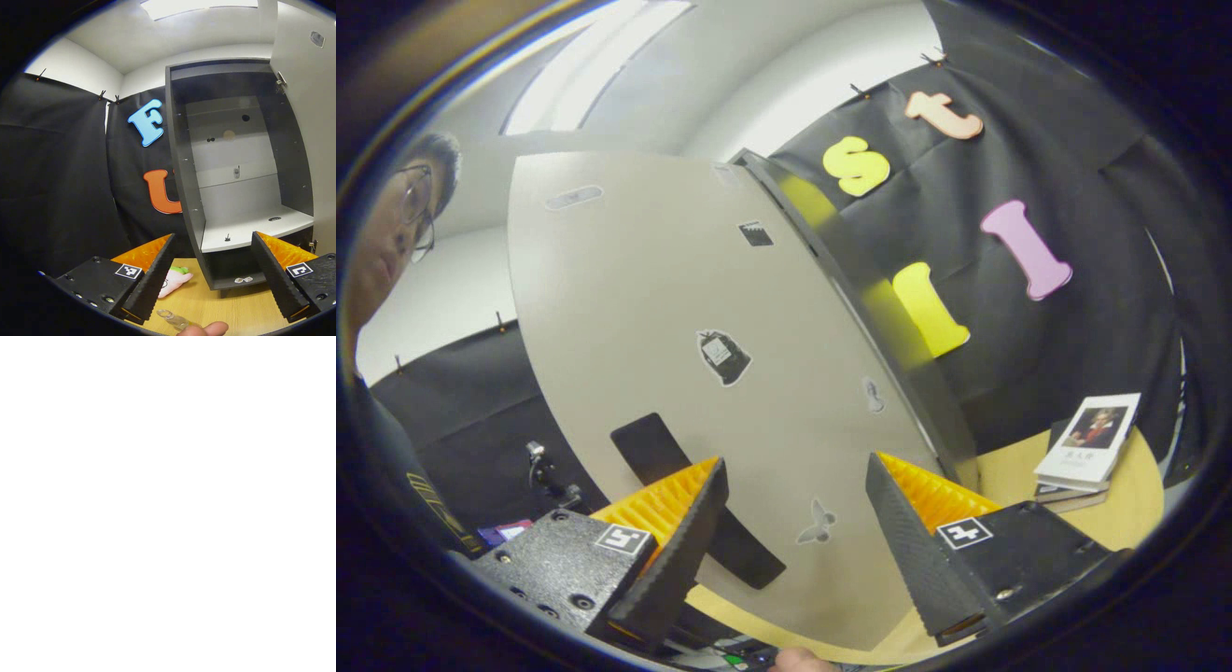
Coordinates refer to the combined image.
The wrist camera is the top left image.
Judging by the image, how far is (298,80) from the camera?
20.4cm

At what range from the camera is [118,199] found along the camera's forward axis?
962mm

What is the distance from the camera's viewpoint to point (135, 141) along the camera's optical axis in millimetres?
964

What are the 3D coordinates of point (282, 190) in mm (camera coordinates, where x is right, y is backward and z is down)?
(438, -450, 103)

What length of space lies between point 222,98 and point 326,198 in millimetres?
608

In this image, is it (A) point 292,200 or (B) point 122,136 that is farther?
(B) point 122,136

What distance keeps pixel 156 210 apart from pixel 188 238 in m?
0.27

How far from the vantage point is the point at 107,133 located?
104.5 centimetres

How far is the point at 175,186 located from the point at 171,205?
0.416 ft

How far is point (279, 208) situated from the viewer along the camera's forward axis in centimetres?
44.1

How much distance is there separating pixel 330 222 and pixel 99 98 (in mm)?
1397

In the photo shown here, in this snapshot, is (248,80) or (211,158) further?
(211,158)

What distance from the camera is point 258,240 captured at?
10.3 cm

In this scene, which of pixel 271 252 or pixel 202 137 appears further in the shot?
pixel 202 137

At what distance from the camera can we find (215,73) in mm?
364

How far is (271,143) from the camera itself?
50.1cm

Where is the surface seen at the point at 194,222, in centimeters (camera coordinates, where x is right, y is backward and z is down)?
(5.8, -34.2, 15.2)
